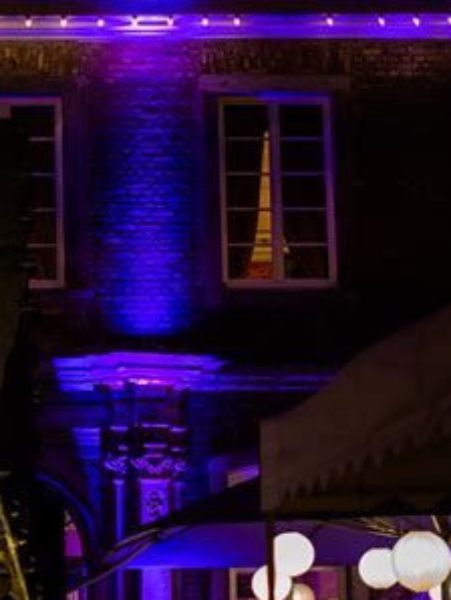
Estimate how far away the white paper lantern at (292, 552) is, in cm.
1503.1
